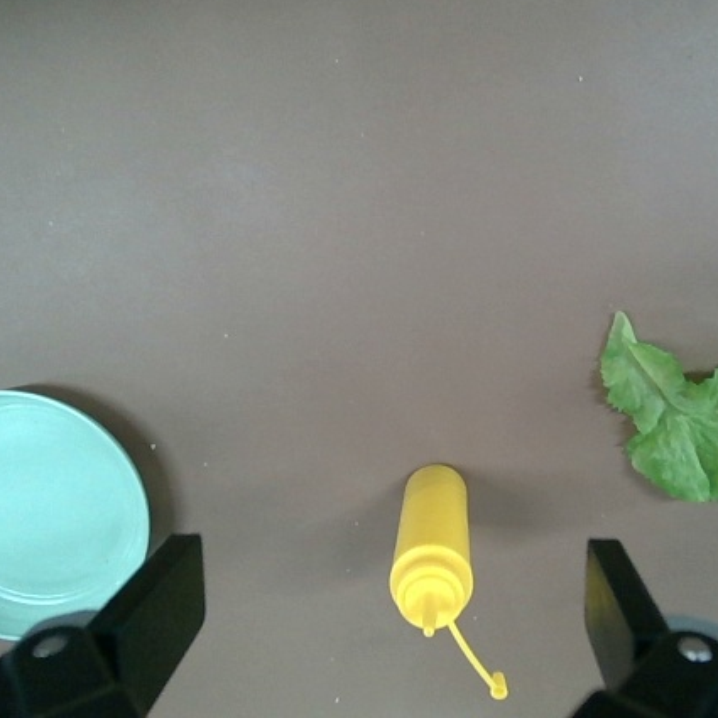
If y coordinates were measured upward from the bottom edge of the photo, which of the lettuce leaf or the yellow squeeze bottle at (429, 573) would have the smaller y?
the yellow squeeze bottle
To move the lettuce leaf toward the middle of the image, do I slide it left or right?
left
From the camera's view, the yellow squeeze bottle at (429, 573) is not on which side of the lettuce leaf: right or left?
right
